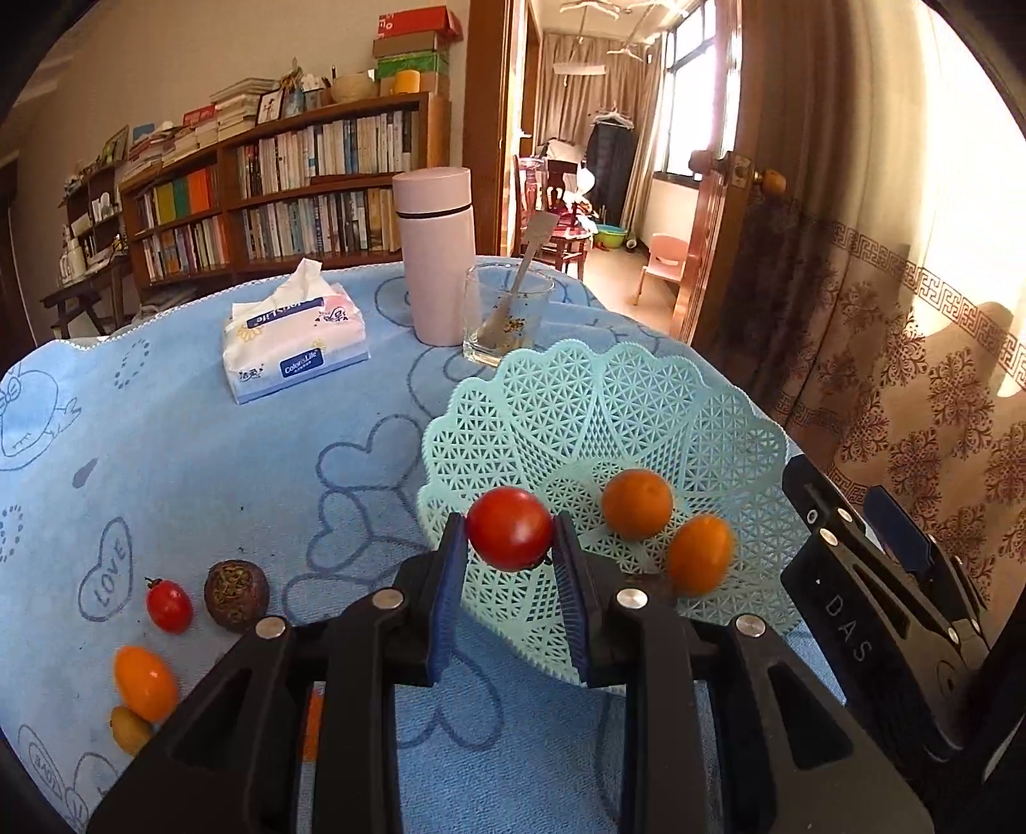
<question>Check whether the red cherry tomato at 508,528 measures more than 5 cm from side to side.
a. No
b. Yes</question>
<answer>a.</answer>
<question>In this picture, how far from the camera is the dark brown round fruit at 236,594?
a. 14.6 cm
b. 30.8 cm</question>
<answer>a.</answer>
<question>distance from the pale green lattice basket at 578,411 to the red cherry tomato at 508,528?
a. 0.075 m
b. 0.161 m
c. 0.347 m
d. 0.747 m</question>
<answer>b.</answer>
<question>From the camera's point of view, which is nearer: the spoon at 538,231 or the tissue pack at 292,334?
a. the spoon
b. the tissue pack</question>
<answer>b.</answer>
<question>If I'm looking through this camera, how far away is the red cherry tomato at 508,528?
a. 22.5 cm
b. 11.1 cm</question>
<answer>b.</answer>
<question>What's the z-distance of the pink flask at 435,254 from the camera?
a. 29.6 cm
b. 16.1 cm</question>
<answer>a.</answer>
